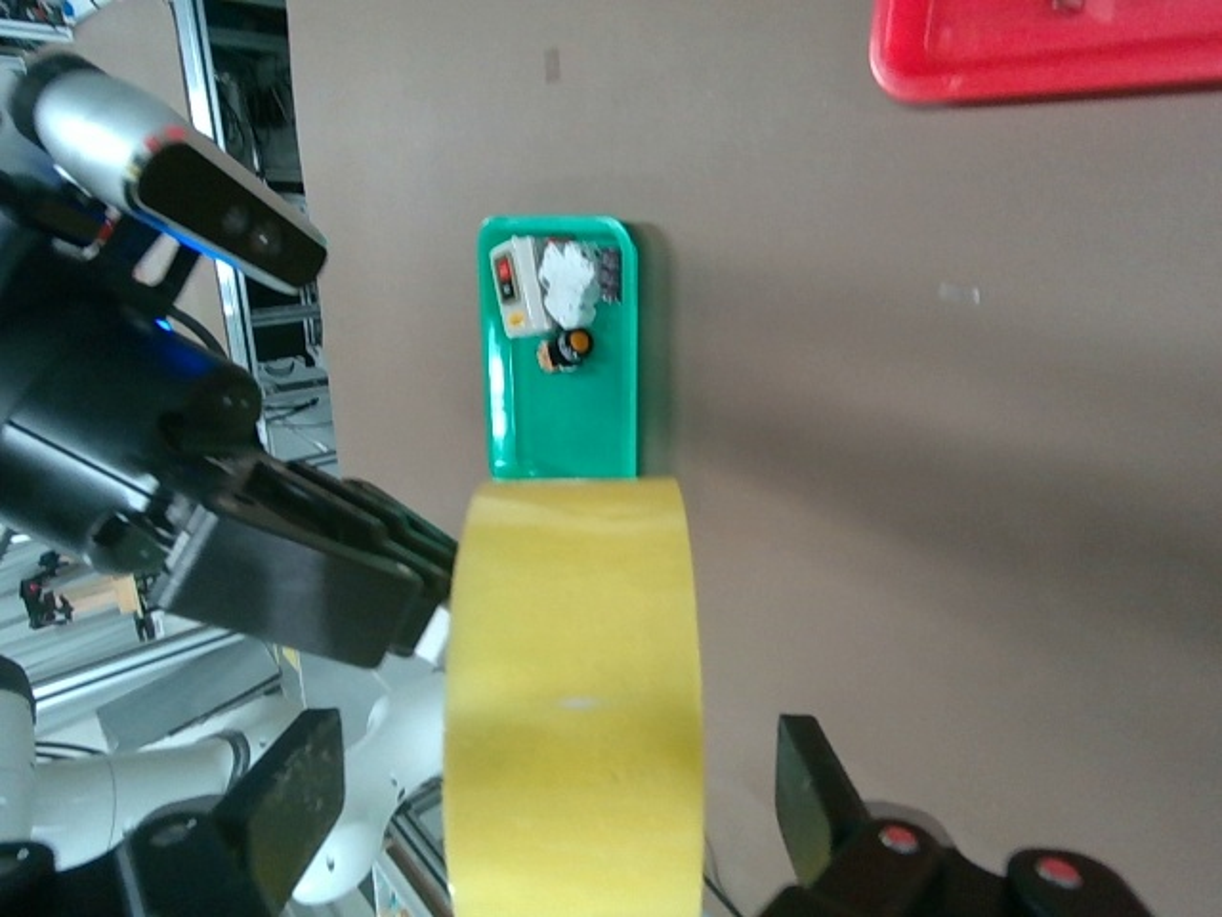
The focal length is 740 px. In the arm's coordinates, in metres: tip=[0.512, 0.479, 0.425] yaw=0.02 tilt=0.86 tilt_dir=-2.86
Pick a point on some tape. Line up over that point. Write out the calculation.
Tape: at (573, 690)
Spot straight below the gripper: (567, 730)
Offset right in the image ≈ 0.013 m
Offset up in the image ≈ 0.022 m
Image right, in the arm's axes = (cos(yaw), sin(yaw)) = (cos(0.02), sin(0.02)) = (1.000, 0.020)
Image up, in the arm's axes = (-sin(yaw), cos(yaw)) = (-0.020, 1.000)
Move = offset right × image right + offset up × image up = 0.013 × (1.000, 0.020) + 0.022 × (-0.020, 1.000) = (0.013, 0.022) m
Goal = tip + move = (0.512, 0.479) + (0.013, 0.022) = (0.525, 0.501) m
Distance to move = √(0.013² + 0.022²) = 0.026 m
Lined up already (within 0.02 m)? 0.026 ≥ 0.02, so no
